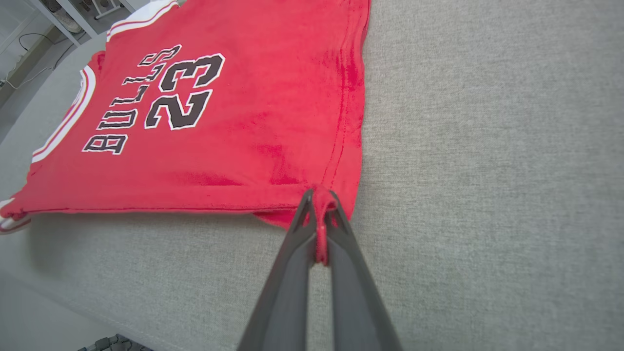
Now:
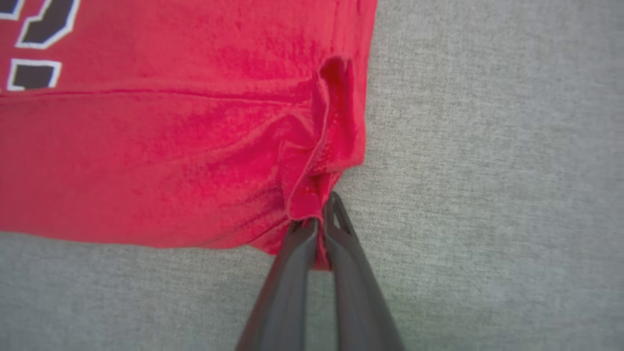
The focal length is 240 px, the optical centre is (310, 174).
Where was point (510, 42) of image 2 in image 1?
[451, 28]
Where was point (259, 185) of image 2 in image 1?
[308, 119]
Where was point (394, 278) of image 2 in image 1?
[392, 161]
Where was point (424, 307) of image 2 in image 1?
[416, 177]
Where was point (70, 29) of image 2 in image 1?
[219, 75]
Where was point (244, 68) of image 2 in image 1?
[300, 71]
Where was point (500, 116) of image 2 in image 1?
[450, 63]
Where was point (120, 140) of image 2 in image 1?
[240, 113]
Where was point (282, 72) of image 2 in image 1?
[319, 69]
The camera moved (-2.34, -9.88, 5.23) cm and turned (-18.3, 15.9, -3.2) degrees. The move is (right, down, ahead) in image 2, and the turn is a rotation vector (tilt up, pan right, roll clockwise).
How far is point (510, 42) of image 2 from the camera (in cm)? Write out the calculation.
In image 1: (451, 28)
Lens distortion: too large to triangulate
Depth ≈ 10.3 cm
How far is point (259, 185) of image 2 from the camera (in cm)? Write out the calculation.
In image 1: (308, 119)
Lens distortion: small
With the camera's turn undone = (308, 119) rotated by (18.3, -15.9, 3.2) degrees = (240, 21)
Disparity in y = 21 - 185 = -164 px
Pixels from centre = 21 - 174 = -153 px
Depth = (focal length × move down - pixels from centre × move ahead) / disparity = (240 × (-9.88) - (-153) × 5.23) / (-164) = (-2371.2 - (-800.19)) / (-164) = -1571.01 / (-164) = 9.6 cm
